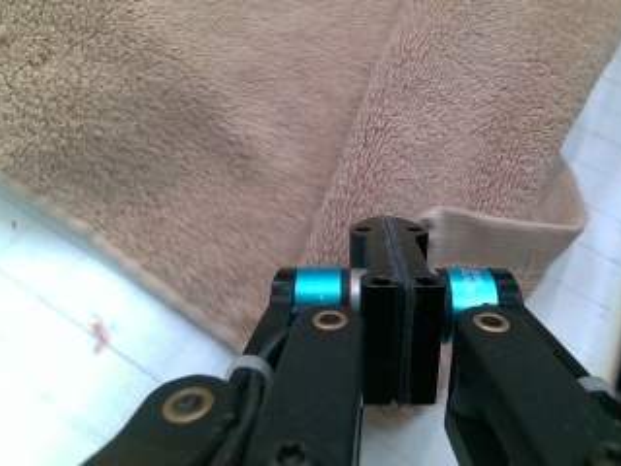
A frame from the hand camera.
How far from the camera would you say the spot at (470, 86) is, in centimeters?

16.9 cm

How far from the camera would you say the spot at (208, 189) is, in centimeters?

15.4 cm

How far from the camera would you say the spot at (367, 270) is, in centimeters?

8.5 cm

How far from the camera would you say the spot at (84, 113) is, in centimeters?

15.9 cm

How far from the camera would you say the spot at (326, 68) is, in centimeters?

18.4 cm

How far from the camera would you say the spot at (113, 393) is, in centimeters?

12.9 cm

